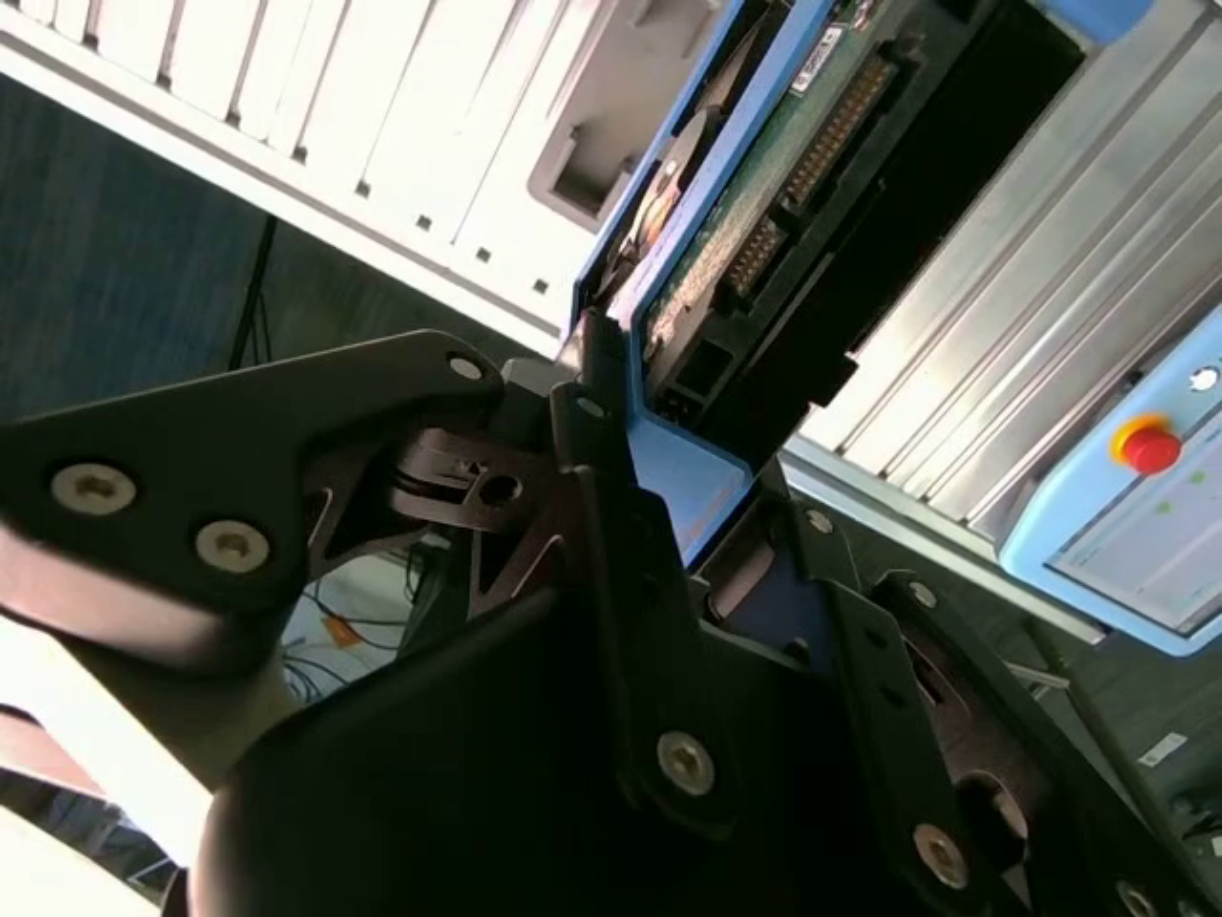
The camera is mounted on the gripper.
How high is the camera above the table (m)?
0.462
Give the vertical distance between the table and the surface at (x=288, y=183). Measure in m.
0.000
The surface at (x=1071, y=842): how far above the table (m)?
0.408
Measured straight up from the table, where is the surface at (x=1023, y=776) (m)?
0.397
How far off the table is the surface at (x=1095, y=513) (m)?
0.042
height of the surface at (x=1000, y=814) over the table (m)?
0.399
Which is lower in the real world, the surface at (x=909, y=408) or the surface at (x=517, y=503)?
surface at (x=909, y=408)
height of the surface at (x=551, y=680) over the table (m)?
0.408
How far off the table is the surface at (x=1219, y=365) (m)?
0.041
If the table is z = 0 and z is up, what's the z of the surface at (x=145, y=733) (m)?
0.420
